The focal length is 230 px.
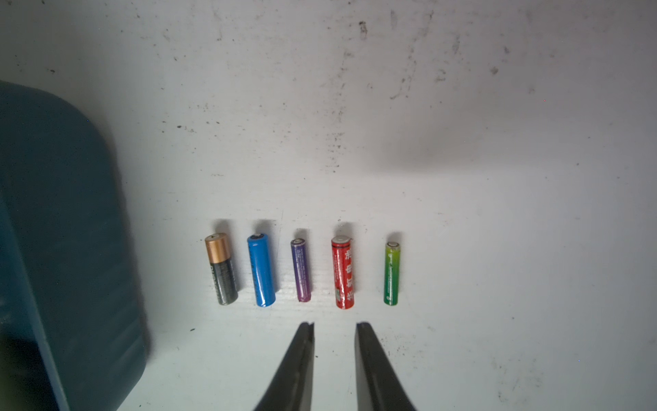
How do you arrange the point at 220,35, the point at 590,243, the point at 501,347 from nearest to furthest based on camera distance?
the point at 220,35, the point at 590,243, the point at 501,347

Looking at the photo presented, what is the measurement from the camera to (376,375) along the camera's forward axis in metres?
0.066

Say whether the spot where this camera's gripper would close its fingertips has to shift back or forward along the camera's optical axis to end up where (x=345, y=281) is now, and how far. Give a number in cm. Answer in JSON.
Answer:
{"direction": "forward", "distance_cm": 6.3}

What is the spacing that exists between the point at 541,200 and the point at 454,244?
60 millimetres

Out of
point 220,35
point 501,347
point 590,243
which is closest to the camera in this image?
point 220,35

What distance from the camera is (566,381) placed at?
0.608ft

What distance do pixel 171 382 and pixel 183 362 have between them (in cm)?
2.7

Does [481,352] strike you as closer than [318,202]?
No

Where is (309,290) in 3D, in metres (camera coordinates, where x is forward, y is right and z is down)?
(0.168, -0.014, 0.058)

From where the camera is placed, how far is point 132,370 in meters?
0.173

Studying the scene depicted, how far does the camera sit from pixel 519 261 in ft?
0.530

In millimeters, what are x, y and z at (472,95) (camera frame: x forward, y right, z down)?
(138, 86, -61)

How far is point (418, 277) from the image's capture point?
0.552 ft

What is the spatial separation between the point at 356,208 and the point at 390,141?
46mm

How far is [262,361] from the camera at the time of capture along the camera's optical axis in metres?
0.194

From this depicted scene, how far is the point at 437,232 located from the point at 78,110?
244mm

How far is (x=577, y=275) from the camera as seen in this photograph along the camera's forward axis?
0.532 ft

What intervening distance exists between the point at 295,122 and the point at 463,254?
0.143 meters

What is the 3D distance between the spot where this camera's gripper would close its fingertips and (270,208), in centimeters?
9.1

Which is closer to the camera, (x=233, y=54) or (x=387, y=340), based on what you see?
(x=233, y=54)

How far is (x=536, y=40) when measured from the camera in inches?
5.09

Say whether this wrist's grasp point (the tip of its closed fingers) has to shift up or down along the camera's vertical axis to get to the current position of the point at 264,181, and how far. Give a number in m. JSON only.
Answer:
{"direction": "up", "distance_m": 0.065}

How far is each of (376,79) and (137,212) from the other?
18.4 cm

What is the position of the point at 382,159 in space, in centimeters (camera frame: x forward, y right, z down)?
(14.9, 3.5, -2.8)

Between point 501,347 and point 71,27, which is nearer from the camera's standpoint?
point 71,27

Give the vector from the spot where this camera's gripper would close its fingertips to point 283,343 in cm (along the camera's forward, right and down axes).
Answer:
(9.3, -3.7, 5.4)

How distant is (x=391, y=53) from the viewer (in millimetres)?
134
